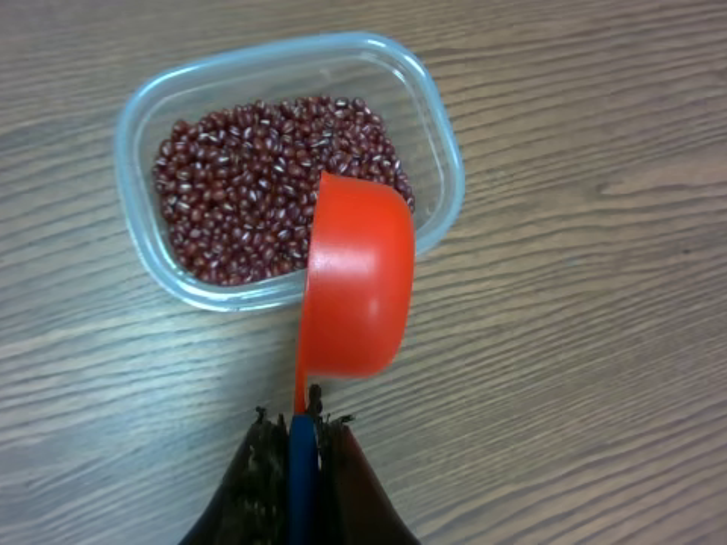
1. how far is it the spot at pixel column 509, row 91 to the spot at pixel column 20, row 153
A: 148 millimeters B: 315 millimeters
B
2. Where along the depth axis is the spot at pixel column 653, row 273, counting from the camera?
A: 624 millimeters B: 1079 millimeters C: 360 millimeters
C
3. dist the spot at pixel column 529, row 330 to the spot at pixel column 121, row 420?
A: 252 millimeters B: 543 millimeters
A
4. Give me the depth of the spot at pixel column 567, row 297.
A: 340 millimeters B: 654 millimeters
A
5. The spot at pixel column 20, row 153: more than 100 millimeters from the lens or not?
A: No B: Yes
B
6. how about the spot at pixel column 509, row 91, is it farther than 200 millimeters from the camera
A: No B: Yes
B
